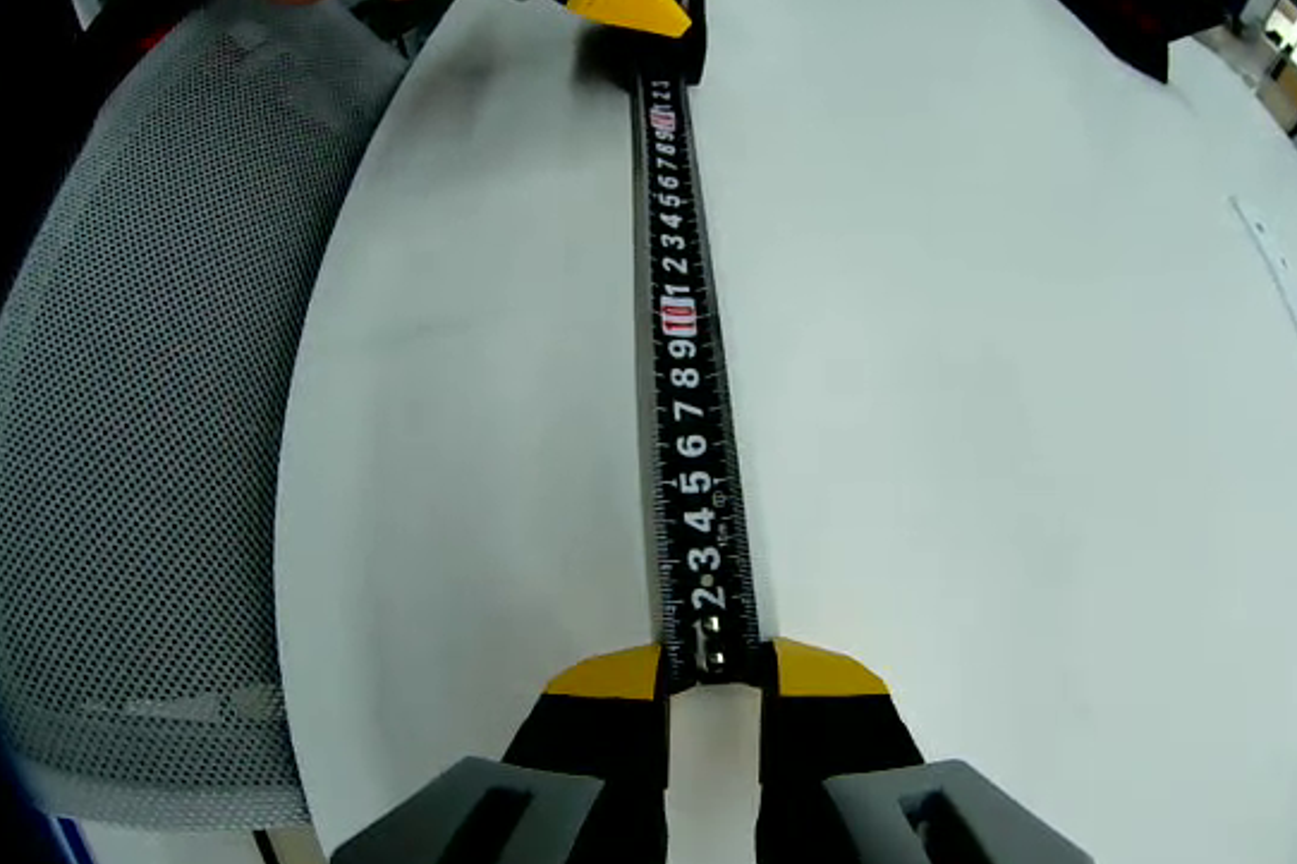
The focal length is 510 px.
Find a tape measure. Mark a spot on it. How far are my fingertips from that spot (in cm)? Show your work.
Where the fingertips would meet: at (731, 624), depth ~ 12.5 cm
Tape measure: at (707, 609), depth ~ 11.1 cm
Forward = object depth - fingertip depth = 11.1 - 12.5 = -1.4 cm
Right of the fingertips ~ -0.6 cm
Down from the fingertips ~ -1.2 cm
Total distance = sqrt(forward**2 + right**2 + down**2) = sqrt((-1.4)**2 + (-0.6)**2 + (-1.2)**2) = 1.9 cm
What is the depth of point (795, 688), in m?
0.083
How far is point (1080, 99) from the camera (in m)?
0.218
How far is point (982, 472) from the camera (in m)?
0.142
